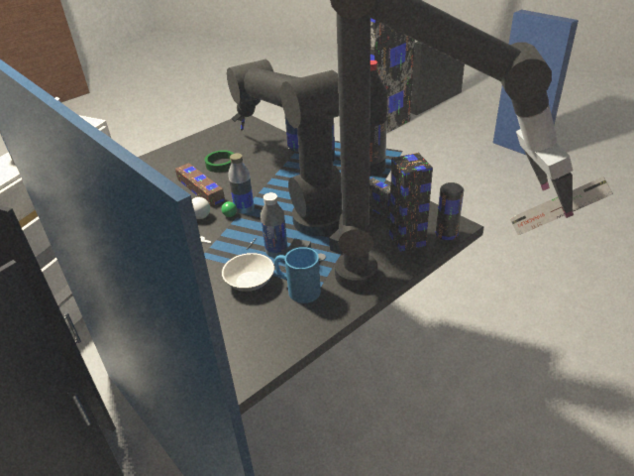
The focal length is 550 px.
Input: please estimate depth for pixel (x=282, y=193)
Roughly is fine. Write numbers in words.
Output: One hundred fifty-one centimetres.
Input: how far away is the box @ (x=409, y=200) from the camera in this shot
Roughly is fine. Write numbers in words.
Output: One hundred twenty-one centimetres.
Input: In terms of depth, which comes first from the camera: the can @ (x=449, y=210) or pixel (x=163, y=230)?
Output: Pixel (x=163, y=230).
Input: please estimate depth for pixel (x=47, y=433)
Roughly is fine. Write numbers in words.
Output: One hundred thirty-six centimetres.
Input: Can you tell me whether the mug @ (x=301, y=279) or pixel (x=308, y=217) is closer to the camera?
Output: The mug @ (x=301, y=279).
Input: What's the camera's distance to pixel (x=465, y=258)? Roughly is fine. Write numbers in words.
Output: Two hundred forty-seven centimetres.
